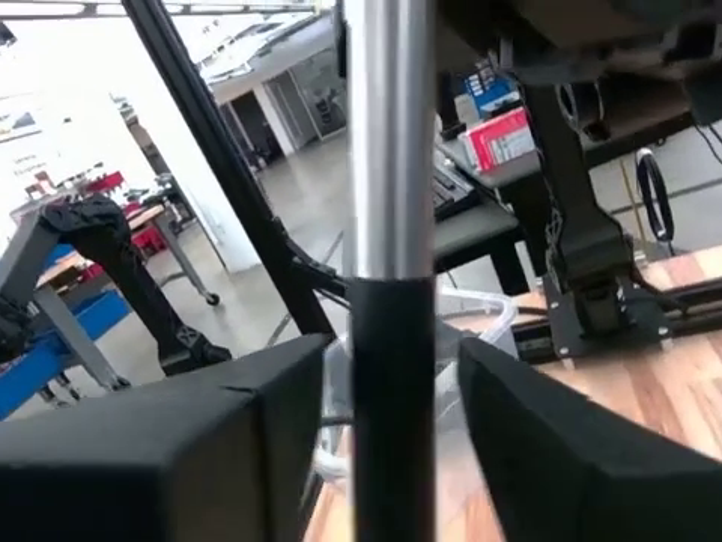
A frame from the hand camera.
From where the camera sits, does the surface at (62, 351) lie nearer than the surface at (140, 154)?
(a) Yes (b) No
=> (a) Yes
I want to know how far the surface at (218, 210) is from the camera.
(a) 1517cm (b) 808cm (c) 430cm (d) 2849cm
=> (c) 430cm
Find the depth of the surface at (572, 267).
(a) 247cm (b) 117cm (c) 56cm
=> (c) 56cm
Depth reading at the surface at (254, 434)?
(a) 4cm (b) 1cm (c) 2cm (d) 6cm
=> (d) 6cm
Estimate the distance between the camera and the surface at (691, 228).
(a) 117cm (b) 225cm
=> (b) 225cm
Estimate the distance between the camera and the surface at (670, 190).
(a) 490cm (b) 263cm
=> (b) 263cm
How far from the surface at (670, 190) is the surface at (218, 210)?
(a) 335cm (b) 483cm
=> (a) 335cm
